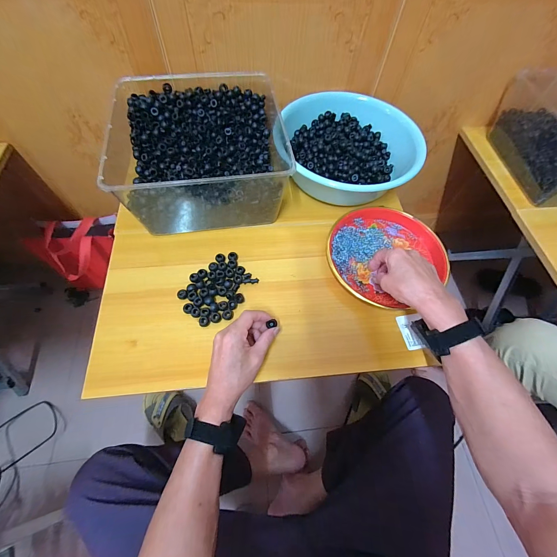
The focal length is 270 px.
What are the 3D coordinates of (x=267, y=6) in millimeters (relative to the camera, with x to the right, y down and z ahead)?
(-20, -455, 466)

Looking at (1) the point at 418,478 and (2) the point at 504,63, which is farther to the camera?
(2) the point at 504,63

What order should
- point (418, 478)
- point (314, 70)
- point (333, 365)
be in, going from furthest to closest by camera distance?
point (314, 70)
point (418, 478)
point (333, 365)

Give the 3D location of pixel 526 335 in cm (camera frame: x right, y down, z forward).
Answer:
(45.8, 10.7, 51.4)

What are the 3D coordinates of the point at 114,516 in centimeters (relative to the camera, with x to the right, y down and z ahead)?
(-27.1, 39.2, 44.3)

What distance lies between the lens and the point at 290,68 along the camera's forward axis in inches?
22.00

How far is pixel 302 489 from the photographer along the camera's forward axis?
0.599m

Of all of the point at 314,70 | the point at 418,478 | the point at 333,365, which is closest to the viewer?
the point at 333,365

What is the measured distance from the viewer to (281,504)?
601mm

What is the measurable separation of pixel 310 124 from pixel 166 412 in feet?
2.657

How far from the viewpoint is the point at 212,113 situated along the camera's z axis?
54.3 centimetres

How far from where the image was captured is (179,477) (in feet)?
1.003

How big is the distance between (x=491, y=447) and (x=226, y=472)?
48.7 cm

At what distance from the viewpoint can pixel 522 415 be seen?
297 mm

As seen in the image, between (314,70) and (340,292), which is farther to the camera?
(314,70)

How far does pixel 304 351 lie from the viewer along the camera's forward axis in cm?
45.2

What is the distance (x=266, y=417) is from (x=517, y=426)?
0.623 metres

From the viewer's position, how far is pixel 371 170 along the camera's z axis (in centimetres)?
59.3

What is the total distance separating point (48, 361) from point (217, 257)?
722 mm

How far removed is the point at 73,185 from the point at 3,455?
0.700m

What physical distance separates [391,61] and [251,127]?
312mm

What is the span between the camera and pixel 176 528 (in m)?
0.271
